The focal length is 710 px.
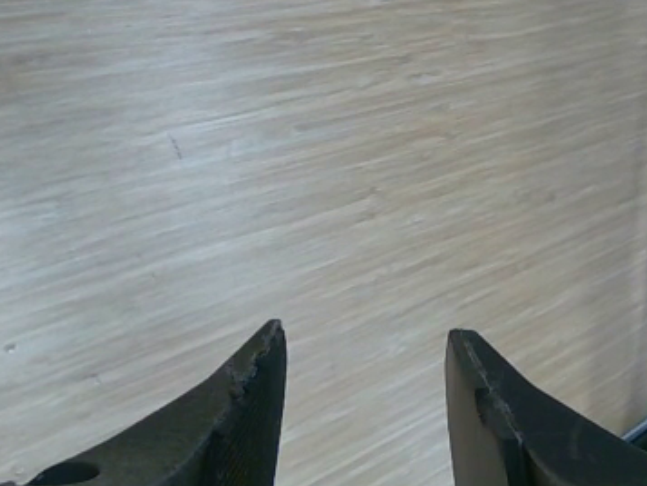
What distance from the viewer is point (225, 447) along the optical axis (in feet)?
0.280

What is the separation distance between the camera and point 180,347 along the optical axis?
317 millimetres

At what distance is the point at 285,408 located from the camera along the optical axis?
36.3 cm

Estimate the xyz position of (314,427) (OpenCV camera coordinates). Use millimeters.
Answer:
(-4, 97, 378)

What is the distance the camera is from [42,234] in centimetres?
27.1

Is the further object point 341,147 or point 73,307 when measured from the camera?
point 341,147

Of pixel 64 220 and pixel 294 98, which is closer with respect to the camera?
pixel 64 220

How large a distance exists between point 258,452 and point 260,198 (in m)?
0.216

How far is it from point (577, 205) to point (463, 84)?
141 millimetres

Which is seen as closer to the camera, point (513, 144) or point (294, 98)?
point (294, 98)

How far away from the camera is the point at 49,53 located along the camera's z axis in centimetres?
25.4

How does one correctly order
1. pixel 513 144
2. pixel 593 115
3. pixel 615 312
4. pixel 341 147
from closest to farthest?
pixel 341 147 < pixel 513 144 < pixel 593 115 < pixel 615 312

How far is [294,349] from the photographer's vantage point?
0.354 meters

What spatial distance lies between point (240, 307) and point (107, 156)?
0.092 m

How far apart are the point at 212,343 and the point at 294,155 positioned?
92mm

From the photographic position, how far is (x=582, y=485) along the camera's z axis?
0.204ft

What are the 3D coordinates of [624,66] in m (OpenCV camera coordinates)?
(0.192, -0.113, 0.437)

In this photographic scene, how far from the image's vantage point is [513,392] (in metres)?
0.100

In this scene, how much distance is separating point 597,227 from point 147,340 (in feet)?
1.027

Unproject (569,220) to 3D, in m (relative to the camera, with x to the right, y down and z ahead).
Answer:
(0.161, -0.015, 0.453)

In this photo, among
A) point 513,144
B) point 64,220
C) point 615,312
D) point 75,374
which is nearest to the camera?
point 64,220

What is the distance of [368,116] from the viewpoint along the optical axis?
0.338 metres

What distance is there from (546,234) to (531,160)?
5.6cm
